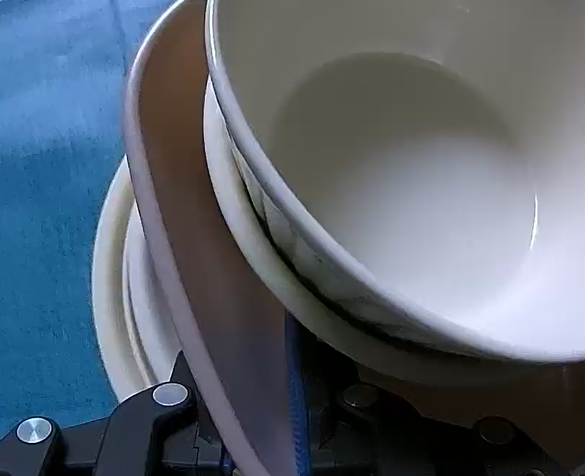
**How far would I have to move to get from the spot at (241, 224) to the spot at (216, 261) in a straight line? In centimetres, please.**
1.2 cm.

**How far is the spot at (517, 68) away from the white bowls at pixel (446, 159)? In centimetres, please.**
3.9 cm.

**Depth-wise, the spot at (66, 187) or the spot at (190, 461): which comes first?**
The spot at (190, 461).

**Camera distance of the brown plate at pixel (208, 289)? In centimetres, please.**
8.5 cm.

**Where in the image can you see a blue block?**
No blue block in view.

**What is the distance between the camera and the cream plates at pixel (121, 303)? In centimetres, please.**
13.1 cm.

